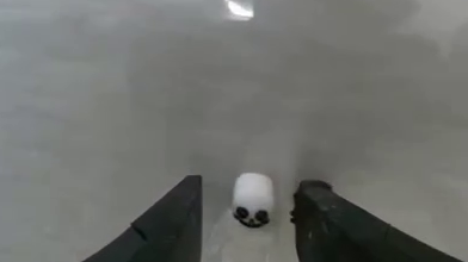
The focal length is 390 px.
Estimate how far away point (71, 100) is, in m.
0.112
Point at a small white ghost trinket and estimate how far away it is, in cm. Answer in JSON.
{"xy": [251, 200], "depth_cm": 10.3}
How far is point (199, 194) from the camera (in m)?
0.100
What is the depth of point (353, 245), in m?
0.072
